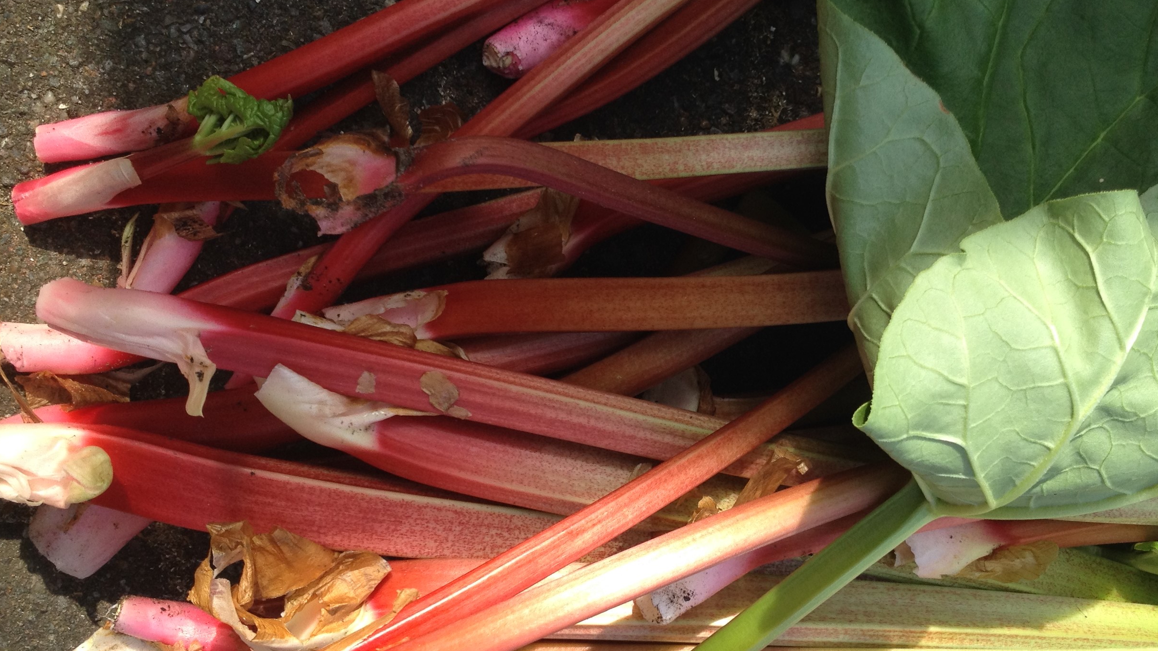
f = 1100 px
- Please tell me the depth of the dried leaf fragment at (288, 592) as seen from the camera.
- 40.7 cm.
